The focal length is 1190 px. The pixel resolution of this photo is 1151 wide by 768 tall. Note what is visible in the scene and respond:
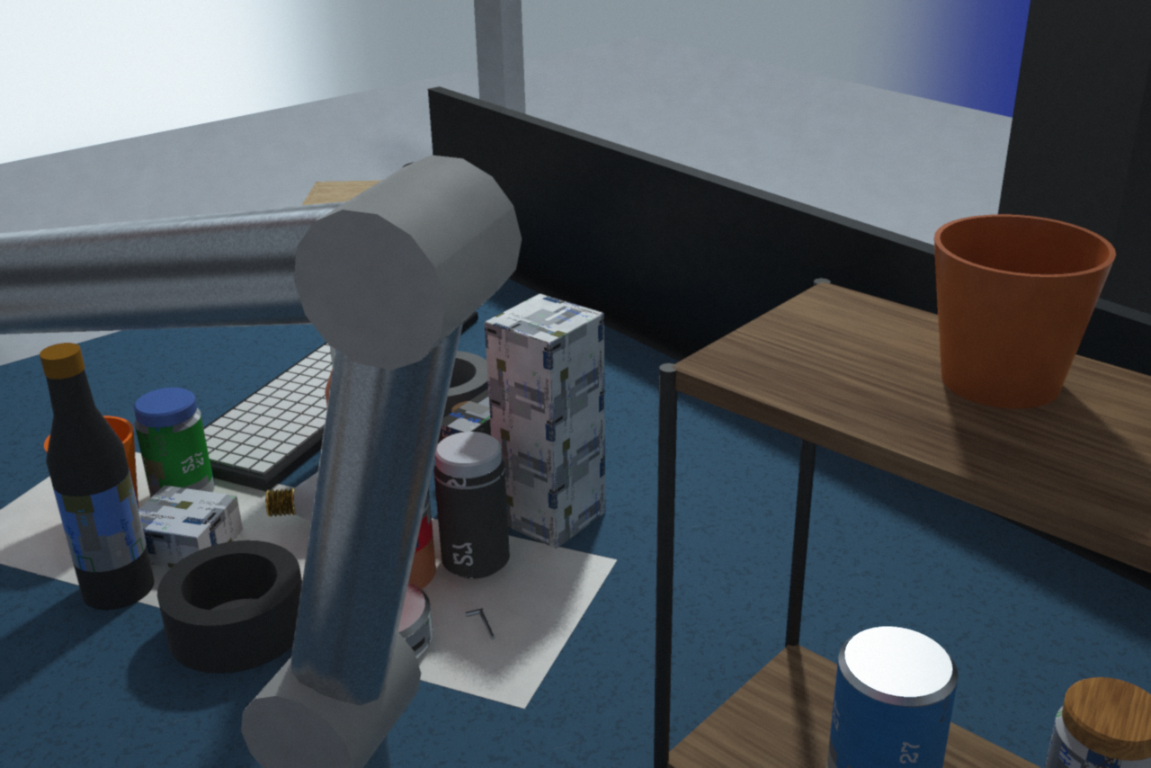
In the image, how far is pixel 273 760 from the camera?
691mm

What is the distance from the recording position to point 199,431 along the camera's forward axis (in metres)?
1.128

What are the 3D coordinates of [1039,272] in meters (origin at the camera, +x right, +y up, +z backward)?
(0.260, 0.063, -0.669)

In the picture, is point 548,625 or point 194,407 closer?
point 548,625

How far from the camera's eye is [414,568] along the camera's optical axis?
101.6cm

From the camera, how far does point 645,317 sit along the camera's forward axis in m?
1.467

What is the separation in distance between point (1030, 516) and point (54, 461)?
2.435ft

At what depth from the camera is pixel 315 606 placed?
25.13 inches

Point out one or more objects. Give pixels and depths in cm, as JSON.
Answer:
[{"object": "box", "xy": [187, 522], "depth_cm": 105.9}, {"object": "bottle", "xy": [93, 488], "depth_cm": 96.1}]

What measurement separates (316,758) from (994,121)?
528.0 centimetres

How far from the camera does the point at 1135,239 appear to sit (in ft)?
7.595

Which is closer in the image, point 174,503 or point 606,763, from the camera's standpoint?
point 606,763

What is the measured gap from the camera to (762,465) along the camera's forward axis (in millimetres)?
1200

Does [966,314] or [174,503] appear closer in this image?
[966,314]

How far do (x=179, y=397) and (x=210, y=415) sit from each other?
0.643 feet

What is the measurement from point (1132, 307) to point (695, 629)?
180.8 centimetres

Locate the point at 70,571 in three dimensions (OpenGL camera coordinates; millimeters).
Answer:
(-451, -167, -1064)

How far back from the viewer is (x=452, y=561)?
40.69 inches
